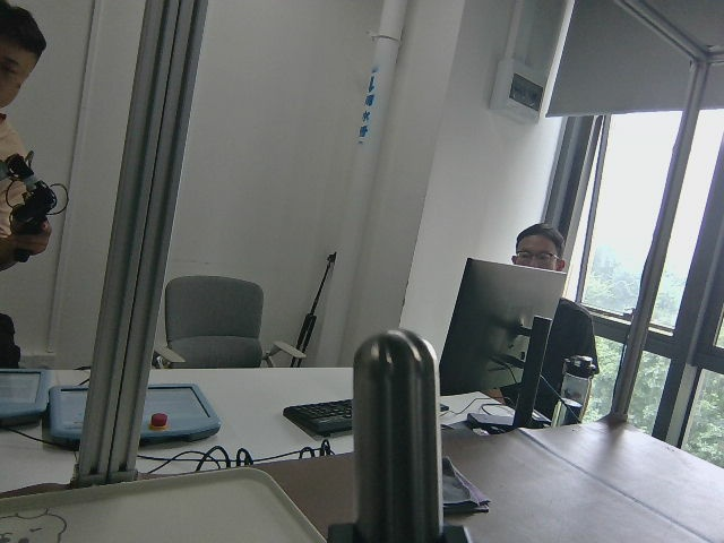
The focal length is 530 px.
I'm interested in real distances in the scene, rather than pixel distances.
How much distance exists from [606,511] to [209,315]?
67.89 inches

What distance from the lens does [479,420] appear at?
4.581 feet

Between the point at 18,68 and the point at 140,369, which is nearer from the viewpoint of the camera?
the point at 140,369

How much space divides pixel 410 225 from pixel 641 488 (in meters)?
1.751

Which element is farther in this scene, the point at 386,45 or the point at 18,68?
the point at 386,45

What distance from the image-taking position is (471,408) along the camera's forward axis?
1534mm

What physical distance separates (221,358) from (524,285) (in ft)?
4.482

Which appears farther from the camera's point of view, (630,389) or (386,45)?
(386,45)

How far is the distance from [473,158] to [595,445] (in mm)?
1783

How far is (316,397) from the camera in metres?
1.398

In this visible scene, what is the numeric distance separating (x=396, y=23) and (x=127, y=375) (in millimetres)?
2462

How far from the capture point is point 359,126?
307.7cm

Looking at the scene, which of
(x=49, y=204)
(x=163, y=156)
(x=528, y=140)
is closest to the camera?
(x=163, y=156)

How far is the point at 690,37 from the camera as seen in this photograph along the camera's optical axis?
1191mm

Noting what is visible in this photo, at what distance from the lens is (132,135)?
22.94 inches

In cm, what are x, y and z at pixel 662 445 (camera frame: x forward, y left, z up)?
(122.9, -70.3, -40.0)

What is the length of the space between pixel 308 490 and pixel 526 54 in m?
2.553

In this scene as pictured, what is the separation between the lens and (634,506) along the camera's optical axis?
87.5cm

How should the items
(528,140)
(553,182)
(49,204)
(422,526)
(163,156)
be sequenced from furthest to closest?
1. (553,182)
2. (528,140)
3. (49,204)
4. (163,156)
5. (422,526)

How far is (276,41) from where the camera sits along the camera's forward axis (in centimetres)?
269.5

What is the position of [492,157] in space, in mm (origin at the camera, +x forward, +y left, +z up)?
(2732, -675, 606)

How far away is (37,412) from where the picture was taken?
0.972 metres

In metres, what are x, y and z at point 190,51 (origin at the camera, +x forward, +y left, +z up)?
(0.592, 0.193, 0.251)
